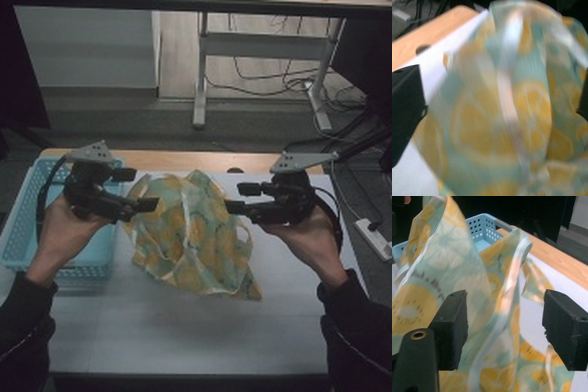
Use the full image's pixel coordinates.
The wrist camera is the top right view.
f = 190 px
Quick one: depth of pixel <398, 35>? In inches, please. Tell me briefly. The camera is separated from pixel <398, 35> by 57.9 in.
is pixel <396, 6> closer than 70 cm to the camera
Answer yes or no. no
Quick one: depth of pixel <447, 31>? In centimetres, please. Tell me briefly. From the viewpoint of this photo, pixel <447, 31> is 54.3 cm away.
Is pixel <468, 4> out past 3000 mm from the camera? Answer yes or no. no
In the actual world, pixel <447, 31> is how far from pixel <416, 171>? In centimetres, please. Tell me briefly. The actual distance between pixel <447, 31> and pixel <416, 171> is close to 39.1 cm.
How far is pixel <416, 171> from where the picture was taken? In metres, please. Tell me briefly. From the lens, pixel <416, 171> is about 0.290 m away.
